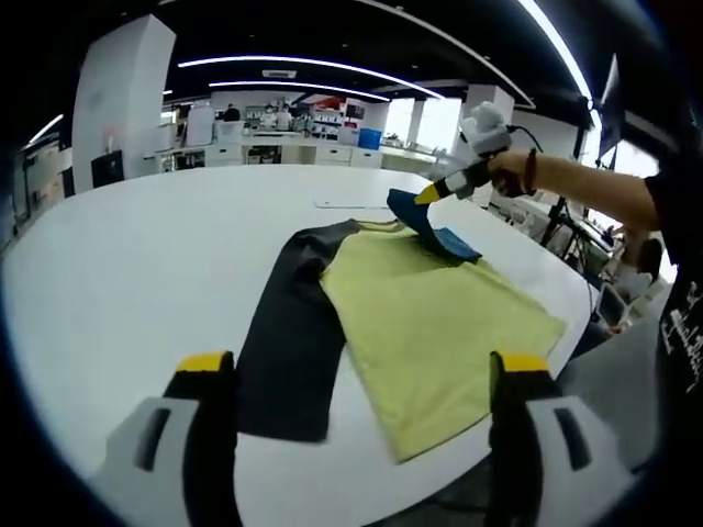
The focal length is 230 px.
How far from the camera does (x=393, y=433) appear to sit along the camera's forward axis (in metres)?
0.150

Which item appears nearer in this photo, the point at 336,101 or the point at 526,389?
the point at 526,389

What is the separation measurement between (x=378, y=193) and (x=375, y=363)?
25.76 inches

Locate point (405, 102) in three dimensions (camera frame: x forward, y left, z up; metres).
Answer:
(5.523, -1.324, 4.498)

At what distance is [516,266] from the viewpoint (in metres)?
0.478

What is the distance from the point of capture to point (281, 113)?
5018 mm

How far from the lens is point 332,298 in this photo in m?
0.277

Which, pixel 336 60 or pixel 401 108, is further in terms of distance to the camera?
pixel 401 108

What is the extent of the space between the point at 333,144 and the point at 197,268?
2549 mm

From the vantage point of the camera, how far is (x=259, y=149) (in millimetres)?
4138

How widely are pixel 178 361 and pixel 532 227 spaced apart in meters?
3.031

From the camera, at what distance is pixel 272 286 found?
0.285 m

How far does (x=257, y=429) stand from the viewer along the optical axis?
13.2 centimetres

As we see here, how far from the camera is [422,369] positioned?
21.3 cm

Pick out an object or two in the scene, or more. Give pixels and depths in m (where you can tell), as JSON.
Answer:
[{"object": "shirt", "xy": [423, 314], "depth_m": 0.289}, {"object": "white tabletop", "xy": [132, 253]}]

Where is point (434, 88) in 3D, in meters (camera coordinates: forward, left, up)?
(4.517, -1.894, 4.327)

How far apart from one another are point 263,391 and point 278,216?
39.2 cm

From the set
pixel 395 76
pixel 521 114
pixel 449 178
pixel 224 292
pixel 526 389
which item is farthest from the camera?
pixel 395 76
